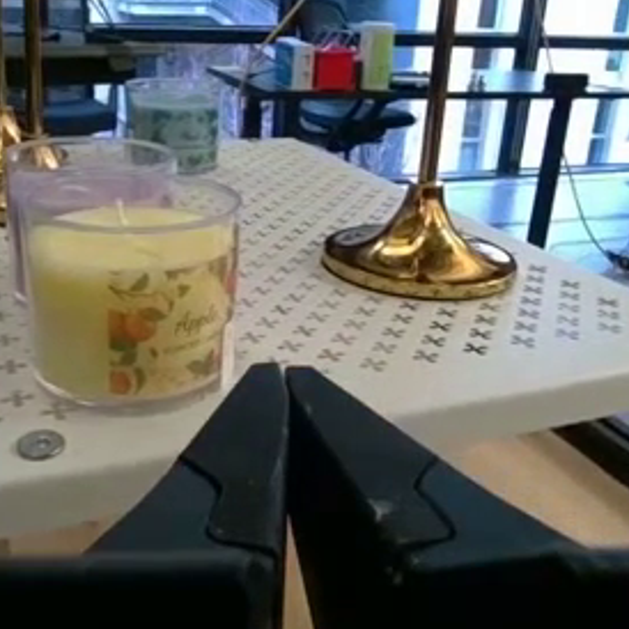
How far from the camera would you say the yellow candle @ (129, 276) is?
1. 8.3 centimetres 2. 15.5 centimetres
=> 2
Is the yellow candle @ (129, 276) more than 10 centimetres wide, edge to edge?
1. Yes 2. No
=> 2
